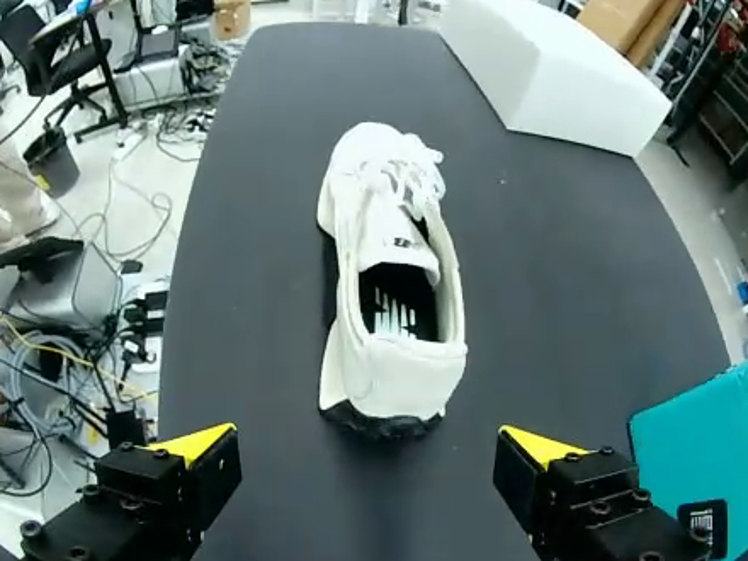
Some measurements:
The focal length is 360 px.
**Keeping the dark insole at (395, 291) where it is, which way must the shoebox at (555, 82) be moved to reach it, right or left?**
left

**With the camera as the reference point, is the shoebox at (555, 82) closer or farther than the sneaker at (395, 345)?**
farther

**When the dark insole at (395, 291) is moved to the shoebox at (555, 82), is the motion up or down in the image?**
up

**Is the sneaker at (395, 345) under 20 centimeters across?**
Yes.

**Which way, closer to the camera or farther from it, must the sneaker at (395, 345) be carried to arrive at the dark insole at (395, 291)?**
farther

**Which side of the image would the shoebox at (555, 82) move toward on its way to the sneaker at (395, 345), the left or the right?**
left

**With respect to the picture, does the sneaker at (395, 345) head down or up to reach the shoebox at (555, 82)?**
up

